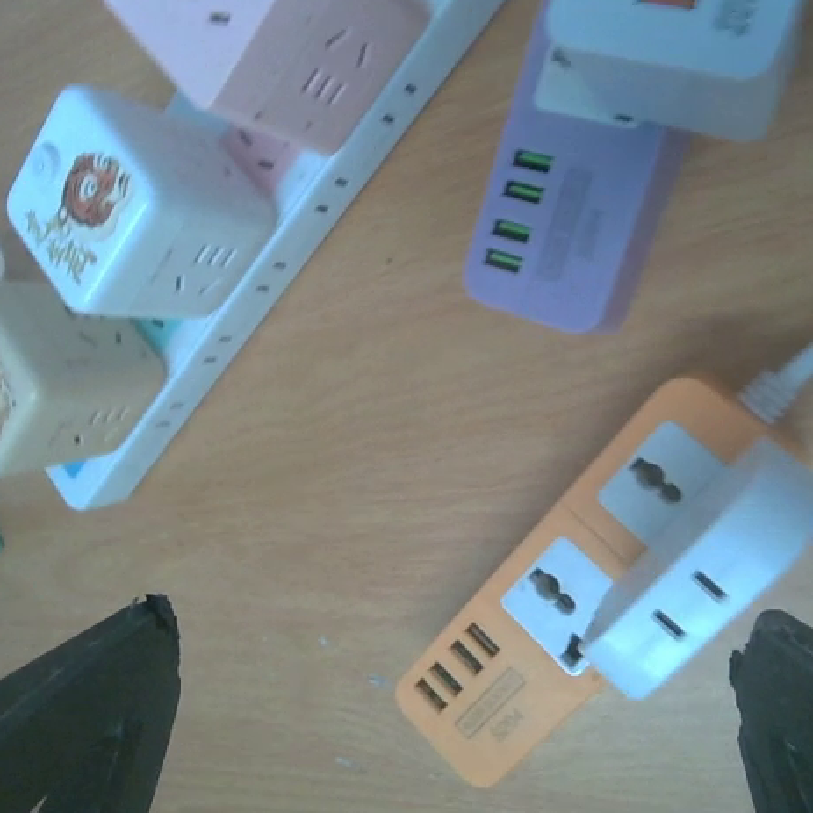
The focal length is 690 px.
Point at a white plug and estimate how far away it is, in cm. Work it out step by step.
Pixel: (722, 553)
Edge pixels: (601, 673), (806, 468)
Span in the image = sqrt((806 - 601)^2 + (673 - 468)^2) = 290 px
Actual span: about 6.4 cm
Distance = focal length * actual span / span in the image = 690 * 6.4 / 290 = 15.2 cm
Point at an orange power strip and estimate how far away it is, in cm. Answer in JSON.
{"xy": [483, 694], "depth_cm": 23.2}
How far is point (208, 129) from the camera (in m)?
0.264
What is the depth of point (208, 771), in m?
0.341
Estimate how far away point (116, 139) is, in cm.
20.7
